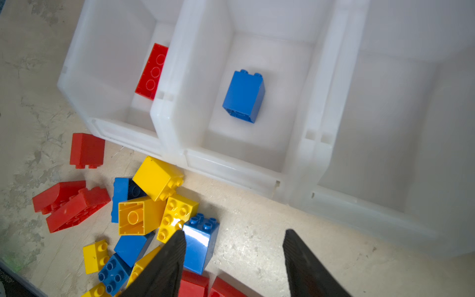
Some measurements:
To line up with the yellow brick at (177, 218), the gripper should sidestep left.
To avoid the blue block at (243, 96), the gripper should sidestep left.
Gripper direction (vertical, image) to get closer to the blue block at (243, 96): up.
